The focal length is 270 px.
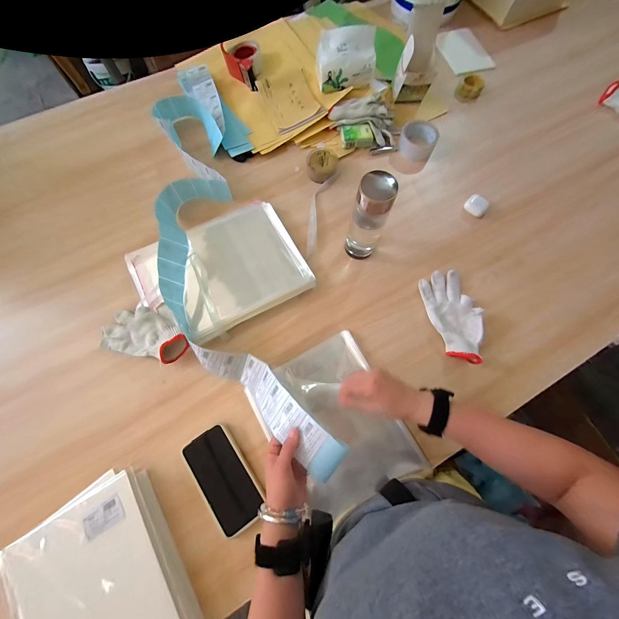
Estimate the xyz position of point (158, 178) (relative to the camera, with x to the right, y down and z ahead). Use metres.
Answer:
(-0.377, -0.325, 0.677)

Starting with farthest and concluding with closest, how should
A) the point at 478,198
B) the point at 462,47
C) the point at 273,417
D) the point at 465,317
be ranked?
the point at 462,47
the point at 478,198
the point at 465,317
the point at 273,417

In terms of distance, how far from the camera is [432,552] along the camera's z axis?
22.9 centimetres

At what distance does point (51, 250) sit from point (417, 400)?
796 millimetres

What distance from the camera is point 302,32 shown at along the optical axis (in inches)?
31.72

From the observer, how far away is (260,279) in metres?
0.59

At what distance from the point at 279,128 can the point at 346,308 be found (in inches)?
20.23

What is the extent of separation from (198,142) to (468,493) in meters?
0.96

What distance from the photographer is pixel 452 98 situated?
77.8cm

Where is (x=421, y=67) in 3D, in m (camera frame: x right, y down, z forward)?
(0.282, -0.610, 0.686)

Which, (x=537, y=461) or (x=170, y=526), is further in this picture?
(x=170, y=526)

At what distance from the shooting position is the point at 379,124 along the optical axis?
2.283ft

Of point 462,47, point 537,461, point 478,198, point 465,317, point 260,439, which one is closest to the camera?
point 537,461

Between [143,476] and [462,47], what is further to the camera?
[462,47]

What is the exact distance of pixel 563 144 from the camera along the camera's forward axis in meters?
0.73

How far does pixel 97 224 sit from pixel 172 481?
587 millimetres

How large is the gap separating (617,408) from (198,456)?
1807 millimetres

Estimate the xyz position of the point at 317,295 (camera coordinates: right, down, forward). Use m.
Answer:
(0.017, -0.030, 0.581)

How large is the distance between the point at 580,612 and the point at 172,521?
1.667ft

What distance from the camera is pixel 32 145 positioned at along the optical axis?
24.23 inches

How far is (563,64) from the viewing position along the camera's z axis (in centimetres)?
84.8

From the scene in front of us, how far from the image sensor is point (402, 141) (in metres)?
0.69

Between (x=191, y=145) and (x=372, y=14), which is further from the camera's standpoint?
(x=372, y=14)
